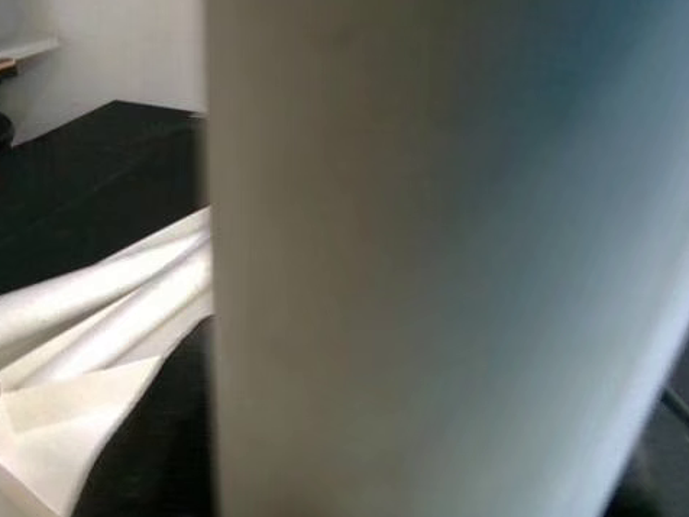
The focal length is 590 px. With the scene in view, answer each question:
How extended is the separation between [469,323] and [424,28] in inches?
1.00

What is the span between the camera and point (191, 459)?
64 mm

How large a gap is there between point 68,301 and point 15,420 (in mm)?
82

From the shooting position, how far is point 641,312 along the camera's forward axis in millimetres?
58

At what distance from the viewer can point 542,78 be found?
4.6 centimetres

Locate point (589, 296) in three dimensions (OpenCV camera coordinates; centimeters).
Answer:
(2.2, 0.3, 5.4)

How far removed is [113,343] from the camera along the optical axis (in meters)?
0.370

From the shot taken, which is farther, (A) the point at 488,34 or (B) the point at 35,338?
(B) the point at 35,338

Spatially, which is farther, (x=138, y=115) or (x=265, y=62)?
(x=138, y=115)

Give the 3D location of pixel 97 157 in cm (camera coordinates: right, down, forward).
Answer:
(-30.9, -12.7, 72.2)

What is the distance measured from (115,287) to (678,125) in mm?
395

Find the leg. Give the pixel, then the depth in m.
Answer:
(447,261), 0.051 m

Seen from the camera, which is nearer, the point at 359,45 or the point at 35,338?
the point at 359,45

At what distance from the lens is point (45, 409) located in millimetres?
333

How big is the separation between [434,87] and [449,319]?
0.066 feet

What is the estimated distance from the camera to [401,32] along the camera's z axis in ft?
0.147

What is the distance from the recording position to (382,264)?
0.171ft

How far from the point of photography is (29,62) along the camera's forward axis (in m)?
0.920
